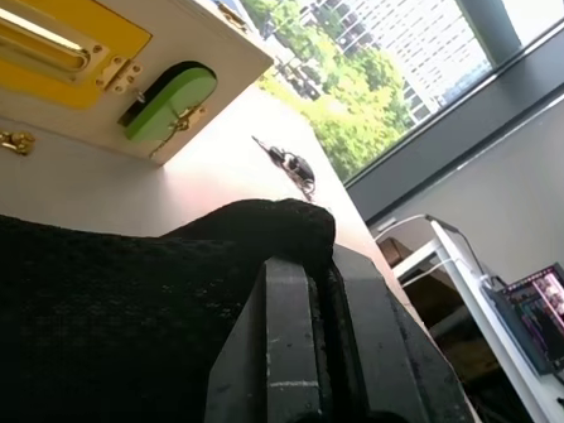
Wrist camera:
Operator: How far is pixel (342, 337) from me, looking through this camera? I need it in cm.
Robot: Maybe 7.2 centimeters.
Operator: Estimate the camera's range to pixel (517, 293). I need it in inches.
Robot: 52.6 inches.
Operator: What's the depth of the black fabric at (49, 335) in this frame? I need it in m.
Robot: Close to 0.098 meters.
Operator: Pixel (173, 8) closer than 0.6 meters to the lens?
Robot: Yes.
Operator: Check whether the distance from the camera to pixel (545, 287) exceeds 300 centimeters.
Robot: No.
